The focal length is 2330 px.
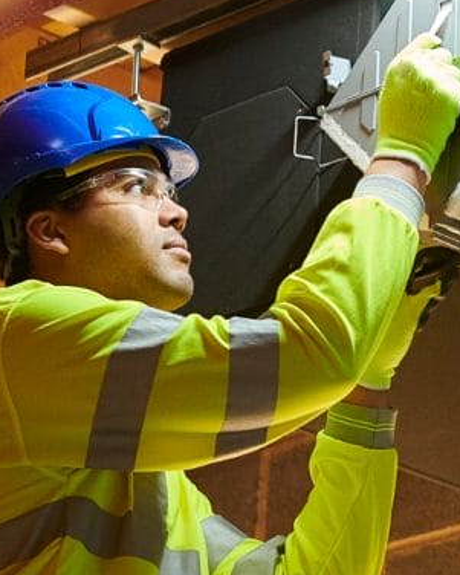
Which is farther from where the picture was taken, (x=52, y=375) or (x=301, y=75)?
(x=301, y=75)

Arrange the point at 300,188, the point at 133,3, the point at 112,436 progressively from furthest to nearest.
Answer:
the point at 133,3 > the point at 300,188 > the point at 112,436

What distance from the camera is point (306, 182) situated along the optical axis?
3038mm

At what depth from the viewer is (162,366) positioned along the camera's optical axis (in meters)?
2.49

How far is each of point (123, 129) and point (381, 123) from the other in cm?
34

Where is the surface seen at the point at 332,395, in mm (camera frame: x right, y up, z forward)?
(111, -117, 2532)

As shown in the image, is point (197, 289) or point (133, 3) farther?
point (133, 3)

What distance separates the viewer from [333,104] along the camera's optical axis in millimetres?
3014

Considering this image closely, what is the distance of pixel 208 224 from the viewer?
10.4 feet

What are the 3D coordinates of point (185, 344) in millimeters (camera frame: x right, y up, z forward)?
(-47, -61, 2494)

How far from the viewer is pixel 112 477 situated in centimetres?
266

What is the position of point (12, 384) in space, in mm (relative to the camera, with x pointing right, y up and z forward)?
(-239, -107, 2581)

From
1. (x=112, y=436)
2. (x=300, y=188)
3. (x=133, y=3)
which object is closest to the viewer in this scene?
(x=112, y=436)

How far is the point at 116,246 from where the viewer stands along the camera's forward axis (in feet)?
9.25

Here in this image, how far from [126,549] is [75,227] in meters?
0.45

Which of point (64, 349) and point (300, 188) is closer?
point (64, 349)

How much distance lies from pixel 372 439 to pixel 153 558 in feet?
1.28

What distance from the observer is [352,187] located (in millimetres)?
2969

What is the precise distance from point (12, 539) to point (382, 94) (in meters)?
0.68

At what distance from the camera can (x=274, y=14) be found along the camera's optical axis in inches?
127

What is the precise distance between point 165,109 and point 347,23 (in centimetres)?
35

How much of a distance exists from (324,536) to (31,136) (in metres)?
0.61

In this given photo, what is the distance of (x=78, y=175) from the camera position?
9.42ft
